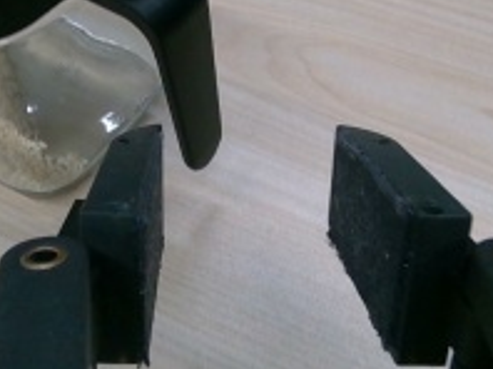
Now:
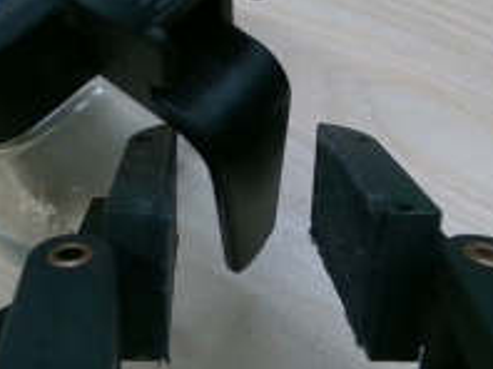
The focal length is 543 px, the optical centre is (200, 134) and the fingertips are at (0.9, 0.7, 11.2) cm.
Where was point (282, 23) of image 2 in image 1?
[229, 9]
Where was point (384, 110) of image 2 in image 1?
[316, 65]
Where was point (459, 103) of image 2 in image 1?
[378, 55]
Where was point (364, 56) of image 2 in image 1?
[297, 27]
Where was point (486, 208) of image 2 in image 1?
[404, 129]
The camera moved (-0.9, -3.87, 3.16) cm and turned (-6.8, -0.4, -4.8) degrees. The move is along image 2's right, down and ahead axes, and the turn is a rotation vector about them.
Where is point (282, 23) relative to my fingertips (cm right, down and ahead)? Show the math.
In image 1: (229, 9)
Lens distortion: small
Without the rotation = (229, 9) rotated by (6.8, 0.4, 4.8) degrees = (247, -58)
Parallax in y = -58 − 23 = -81 px
Pixels from centre = -58 − 134 = -192 px
Depth = (focal length × move down − pixels from centre × move ahead) / parallax = (543 × (-3.87) − (-192) × 3.16) / (-81) = (-2101.41 − (-606.72)) / (-81) = -1494.69 / (-81) = 18.5 cm
Right of the camera = (x − centre x) × depth / focal length = (282 − 200) × 18.5 / 543 = 2.8 cm
Down from the camera = (y − centre y) × depth / focal length = (23 − 134) × 18.5 / 543 = -3.8 cm
From the fingertips = (right, down, depth) − fingertips = (2.8, -3.8, 18.5) − (0.9, 0.7, 11.2) = (1.9, -4.5, 7.3) cm
Is that point where the fingertips would close? no
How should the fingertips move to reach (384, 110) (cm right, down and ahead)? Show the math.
In image 1: (316, 65)
Lens distortion: small
Without the rotation = (316, 65) rotated by (6.8, 0.4, 4.8) degrees = (331, 9)
Parallax in y = 9 − 110 = -101 px
Pixels from centre = 9 − 134 = -125 px
Depth = (focal length × move down − pixels from centre × move ahead) / parallax = (543 × (-3.87) − (-125) × 3.16) / (-101) = (-2101.41 − (-395)) / (-101) = -1706.41 / (-101) = 16.9 cm
Right of the camera = (x − centre x) × depth / focal length = (384 − 200) × 16.9 / 543 = 5.7 cm
Down from the camera = (y − centre y) × depth / focal length = (110 − 134) × 16.9 / 543 = -0.7 cm
From the fingertips = (right, down, depth) − fingertips = (5.7, -0.7, 16.9) − (0.9, 0.7, 11.2) = (4.8, -1.4, 5.7) cm
Is that point where the fingertips would close? no
